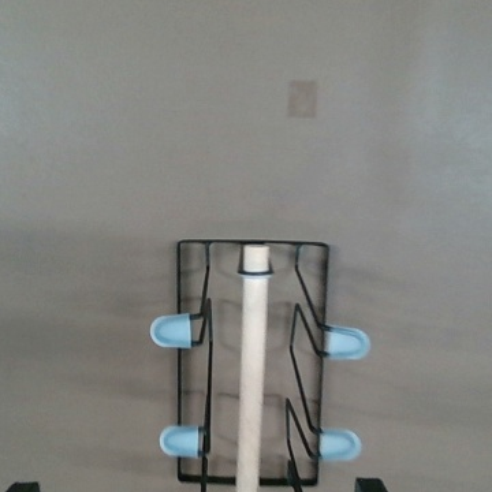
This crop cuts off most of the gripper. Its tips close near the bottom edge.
How far apart sideways are the gripper tips and the rod @ (254, 256), and in what direction in metres? Use signs: + is right. 0.021
how far away is the rod @ (254, 256) from the camera in this shot
(Unit: metres) 0.288
How far above or below the gripper's pointing line is the rod @ (254, 256) in the wrist camera image in metres? Use signs: + is down. -0.070
